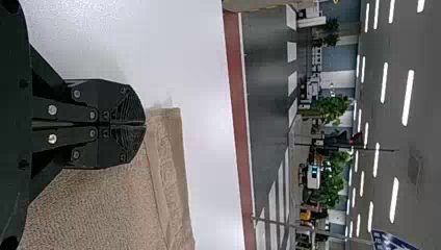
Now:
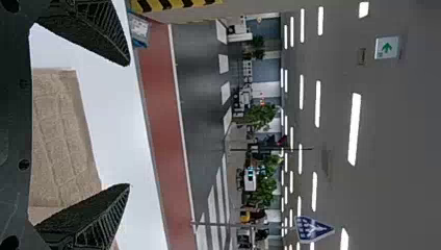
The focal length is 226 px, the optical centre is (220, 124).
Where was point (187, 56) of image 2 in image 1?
[255, 46]
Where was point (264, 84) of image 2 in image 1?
[336, 74]
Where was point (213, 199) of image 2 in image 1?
[274, 195]
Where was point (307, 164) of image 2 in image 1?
[385, 167]
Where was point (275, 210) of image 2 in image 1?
[339, 212]
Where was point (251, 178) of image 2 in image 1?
[314, 175]
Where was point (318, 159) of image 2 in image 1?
[403, 164]
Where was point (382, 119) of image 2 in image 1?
out of view
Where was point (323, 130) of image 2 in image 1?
[413, 130]
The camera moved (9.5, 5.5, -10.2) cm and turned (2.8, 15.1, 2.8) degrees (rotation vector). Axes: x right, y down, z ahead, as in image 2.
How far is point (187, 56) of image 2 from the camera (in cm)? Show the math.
Match in image 1: (255, 46)
Lens distortion: small
With the camera's turn undone = (255, 46) rotated by (-2.8, -15.1, -2.8) degrees = (191, 58)
Shift in x = 191 - 187 = 4 px, too small to triangulate
Depth ≈ 363.9 cm
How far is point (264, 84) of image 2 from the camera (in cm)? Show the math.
Match in image 1: (336, 74)
Lens distortion: small
With the camera's turn undone = (336, 74) rotated by (-2.8, -15.1, -2.8) degrees = (266, 86)
Shift in x = 266 - 264 = 2 px, too small to triangulate
Depth ≈ 1361.6 cm
